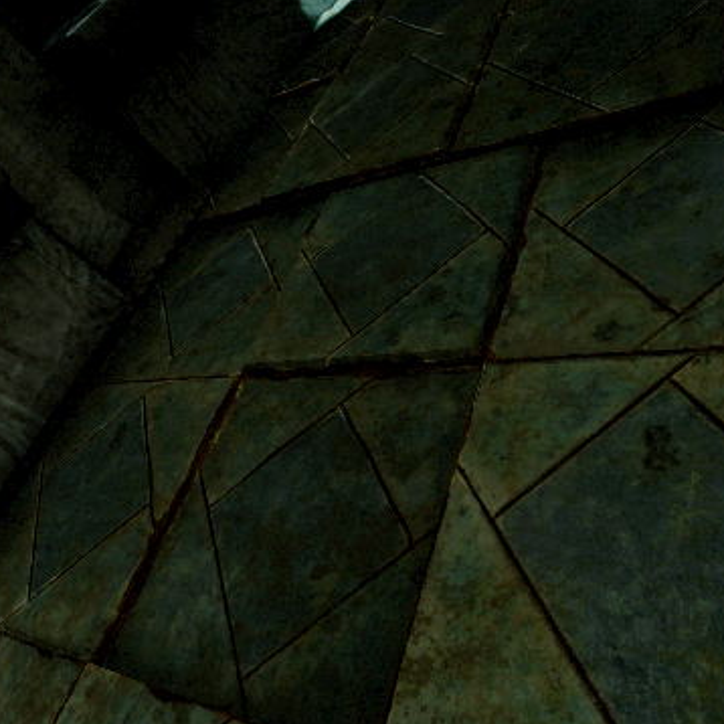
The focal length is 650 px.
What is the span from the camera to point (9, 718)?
1.63m

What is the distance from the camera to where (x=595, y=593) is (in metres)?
0.99

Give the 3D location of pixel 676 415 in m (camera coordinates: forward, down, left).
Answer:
(1.08, 0.09, -0.55)

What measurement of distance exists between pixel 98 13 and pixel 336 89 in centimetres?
89

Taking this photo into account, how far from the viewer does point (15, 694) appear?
167 centimetres

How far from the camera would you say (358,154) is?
87.5 inches

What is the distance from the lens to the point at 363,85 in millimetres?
2564

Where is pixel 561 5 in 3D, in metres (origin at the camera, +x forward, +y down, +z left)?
(2.12, -1.23, -0.69)

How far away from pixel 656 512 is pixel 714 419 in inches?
7.5

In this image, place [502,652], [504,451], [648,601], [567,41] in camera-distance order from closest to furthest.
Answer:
[648,601] → [502,652] → [504,451] → [567,41]

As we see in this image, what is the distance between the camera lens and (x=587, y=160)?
1638 mm

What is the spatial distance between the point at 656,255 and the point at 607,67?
75 centimetres

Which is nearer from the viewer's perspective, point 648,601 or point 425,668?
point 648,601

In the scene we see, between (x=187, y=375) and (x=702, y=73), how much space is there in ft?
5.58

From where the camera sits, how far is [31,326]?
2258 millimetres

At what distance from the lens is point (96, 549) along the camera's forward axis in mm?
1803

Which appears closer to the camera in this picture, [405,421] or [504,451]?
[504,451]

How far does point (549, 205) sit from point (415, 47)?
4.11 ft

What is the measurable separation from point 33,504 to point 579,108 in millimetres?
2003

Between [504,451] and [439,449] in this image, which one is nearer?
[504,451]

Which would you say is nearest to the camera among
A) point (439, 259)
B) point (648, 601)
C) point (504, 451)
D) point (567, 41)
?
point (648, 601)

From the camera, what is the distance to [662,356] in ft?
3.81

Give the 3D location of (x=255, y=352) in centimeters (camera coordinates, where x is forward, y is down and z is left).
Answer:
(192, -3, 30)
